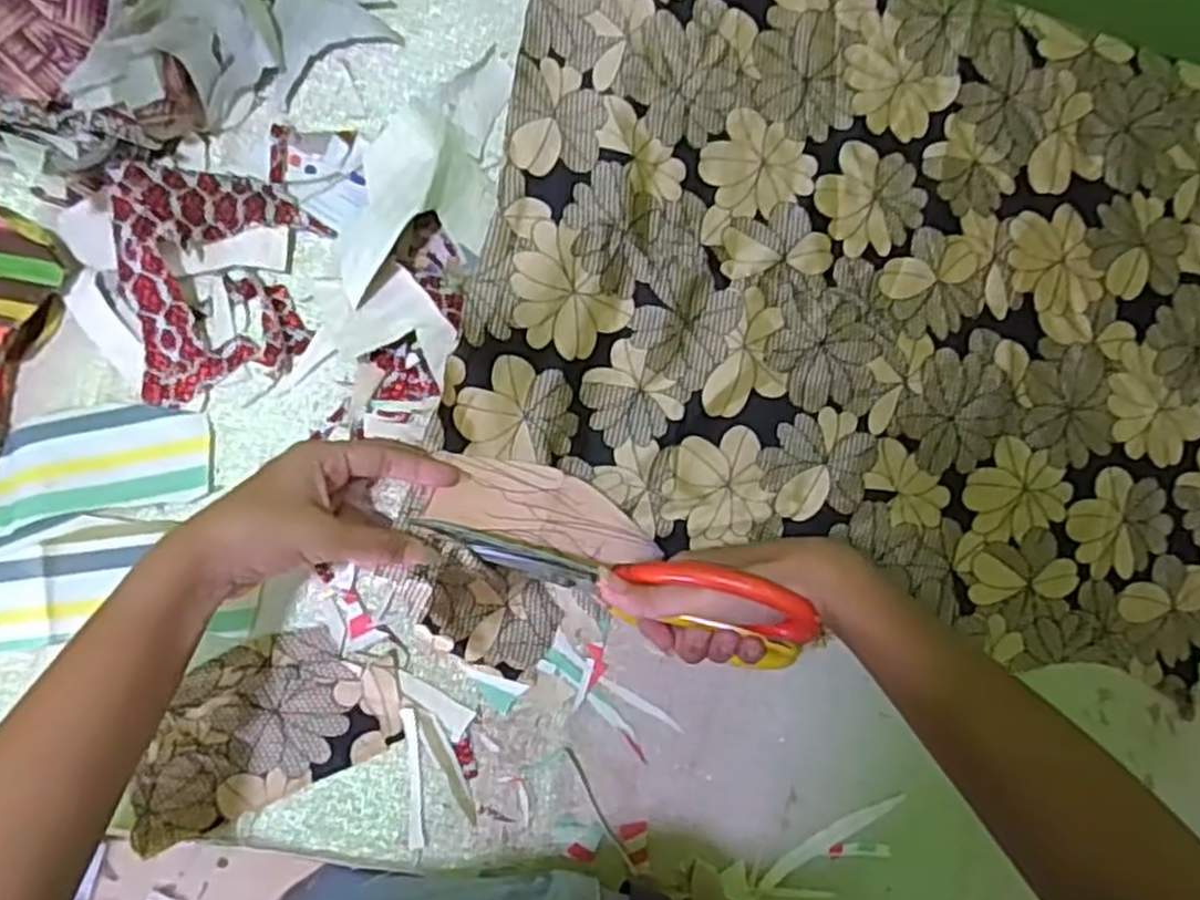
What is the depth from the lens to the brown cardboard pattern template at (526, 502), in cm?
47.5
